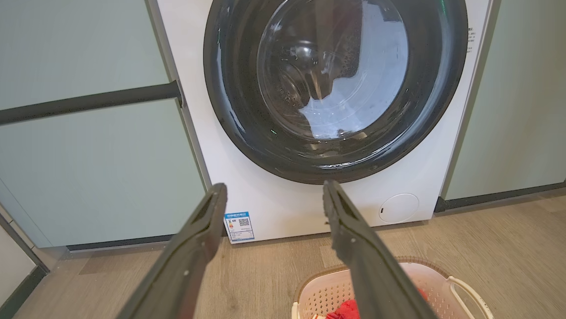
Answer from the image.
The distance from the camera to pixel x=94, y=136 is 0.520 metres.
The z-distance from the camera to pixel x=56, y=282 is 0.696 metres.
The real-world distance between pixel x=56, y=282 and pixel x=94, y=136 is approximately 0.534 metres.
